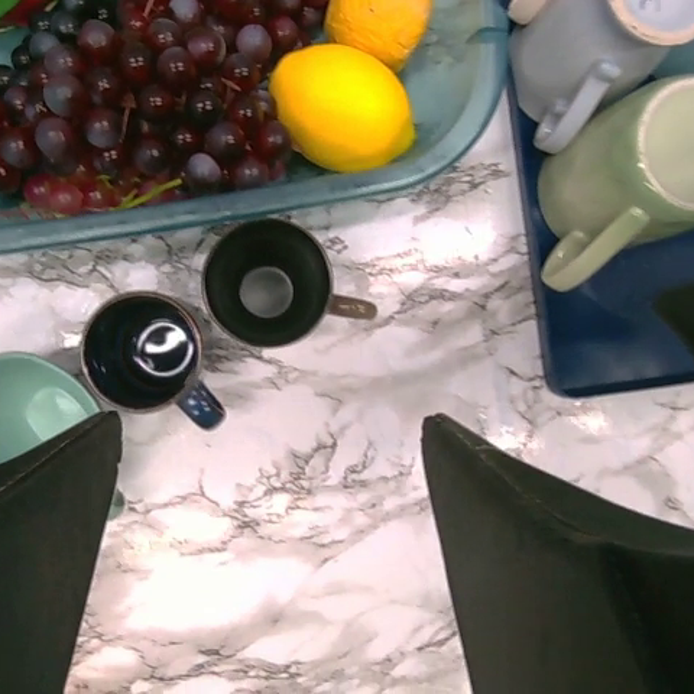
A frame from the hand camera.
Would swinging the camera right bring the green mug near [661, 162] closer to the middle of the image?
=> Yes.
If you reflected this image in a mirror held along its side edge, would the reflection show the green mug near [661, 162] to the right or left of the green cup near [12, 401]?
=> Left.
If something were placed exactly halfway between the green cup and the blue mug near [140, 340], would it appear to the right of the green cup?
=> Yes.
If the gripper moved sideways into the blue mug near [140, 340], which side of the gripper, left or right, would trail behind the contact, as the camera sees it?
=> Right.
